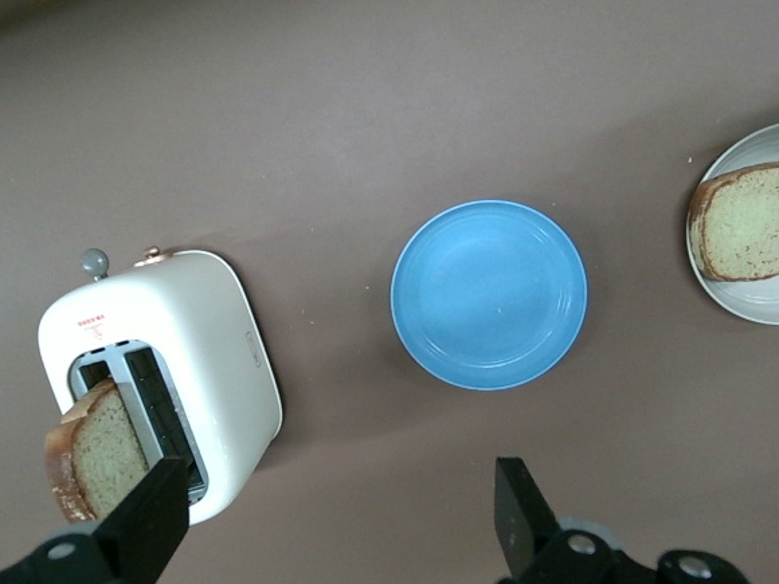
gripper needs to line up with the blue plate seen at (x=489, y=279). which way should it move sideways, left or right?
Answer: right
Measured from the camera's view, what's the offset of the white toaster seen at (x=164, y=326) from the blue plate seen at (x=489, y=279) in left/right, up/down and forward/back? Give it in cm.
Answer: 28.9 to the left, 3.6 down and 12.9 back
